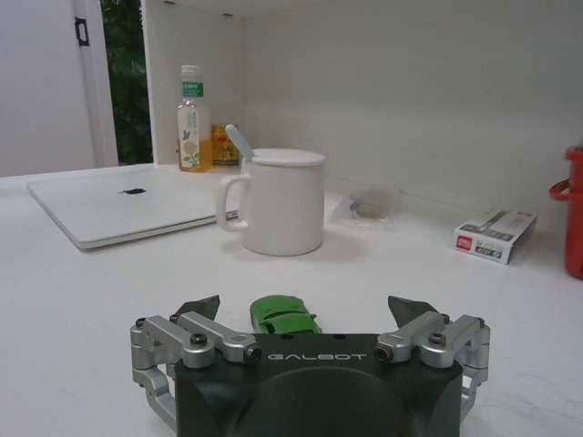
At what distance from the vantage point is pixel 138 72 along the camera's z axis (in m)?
2.24

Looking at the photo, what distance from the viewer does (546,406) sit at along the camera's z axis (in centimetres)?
19.2

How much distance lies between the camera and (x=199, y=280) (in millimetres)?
308

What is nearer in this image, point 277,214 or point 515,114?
point 277,214

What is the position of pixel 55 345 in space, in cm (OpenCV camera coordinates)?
(-14.6, 7.8, 22.2)

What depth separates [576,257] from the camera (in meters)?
0.33

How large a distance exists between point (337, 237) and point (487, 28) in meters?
0.36

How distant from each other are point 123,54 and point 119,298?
2376 mm

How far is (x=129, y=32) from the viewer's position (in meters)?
2.17

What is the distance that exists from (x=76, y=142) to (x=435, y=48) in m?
1.98

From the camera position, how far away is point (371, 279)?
1.056 feet

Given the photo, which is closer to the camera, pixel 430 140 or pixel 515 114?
pixel 515 114

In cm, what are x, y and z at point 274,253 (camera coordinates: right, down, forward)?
(-1.3, 3.2, 35.8)

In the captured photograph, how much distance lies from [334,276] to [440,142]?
1.169 feet

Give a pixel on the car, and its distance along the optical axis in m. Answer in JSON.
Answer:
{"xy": [283, 314], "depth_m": 0.229}

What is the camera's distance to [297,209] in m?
0.35

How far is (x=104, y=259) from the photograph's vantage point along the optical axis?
33.7cm

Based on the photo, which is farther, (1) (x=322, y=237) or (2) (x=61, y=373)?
(1) (x=322, y=237)
